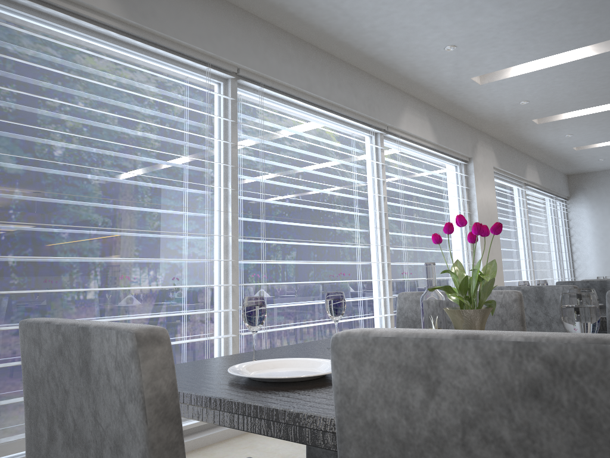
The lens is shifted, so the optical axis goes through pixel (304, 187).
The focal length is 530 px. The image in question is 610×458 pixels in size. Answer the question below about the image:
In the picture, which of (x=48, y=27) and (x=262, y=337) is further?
(x=262, y=337)

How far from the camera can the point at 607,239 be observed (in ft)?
28.7

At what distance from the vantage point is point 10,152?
228cm

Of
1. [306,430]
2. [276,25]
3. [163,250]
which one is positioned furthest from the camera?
[276,25]

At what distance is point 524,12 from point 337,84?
1371 mm

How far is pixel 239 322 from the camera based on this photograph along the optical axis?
316cm

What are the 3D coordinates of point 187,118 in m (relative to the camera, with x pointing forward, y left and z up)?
(3.07, 0.68, 0.40)

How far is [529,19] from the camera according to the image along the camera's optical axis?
3.57 meters

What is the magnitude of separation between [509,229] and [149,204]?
5.58m

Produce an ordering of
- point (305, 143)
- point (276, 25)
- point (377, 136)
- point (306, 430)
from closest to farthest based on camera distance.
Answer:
1. point (306, 430)
2. point (276, 25)
3. point (305, 143)
4. point (377, 136)

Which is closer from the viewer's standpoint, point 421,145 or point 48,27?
point 48,27

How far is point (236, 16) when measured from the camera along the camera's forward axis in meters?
3.26

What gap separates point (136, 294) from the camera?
8.72 feet

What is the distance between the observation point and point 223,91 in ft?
10.7

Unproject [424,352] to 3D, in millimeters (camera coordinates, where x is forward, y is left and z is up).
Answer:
(407, -92, -127)

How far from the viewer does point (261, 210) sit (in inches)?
135

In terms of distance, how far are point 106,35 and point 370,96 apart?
2313mm

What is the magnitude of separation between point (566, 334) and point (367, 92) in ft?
13.4

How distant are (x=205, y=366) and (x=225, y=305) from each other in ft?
6.54

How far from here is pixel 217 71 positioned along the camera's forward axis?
3.16 meters

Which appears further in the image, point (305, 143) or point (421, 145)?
point (421, 145)

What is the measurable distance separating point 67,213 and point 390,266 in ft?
9.03

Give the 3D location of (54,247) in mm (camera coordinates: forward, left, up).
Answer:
(2376, 1130, -272)
